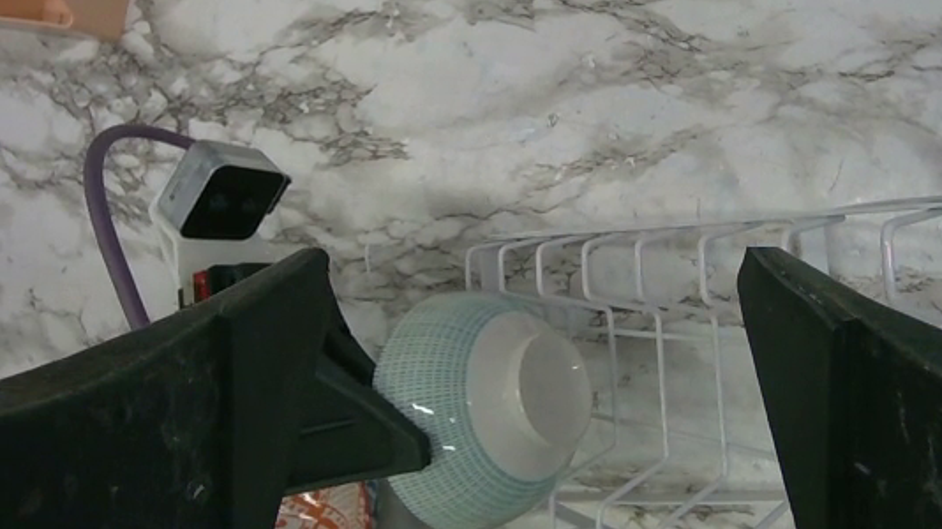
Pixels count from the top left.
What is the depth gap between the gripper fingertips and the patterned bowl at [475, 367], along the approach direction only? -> 4.1 cm.
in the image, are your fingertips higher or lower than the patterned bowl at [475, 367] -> Higher.
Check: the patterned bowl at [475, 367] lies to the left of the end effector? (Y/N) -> Y.
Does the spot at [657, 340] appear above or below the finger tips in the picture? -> Below.
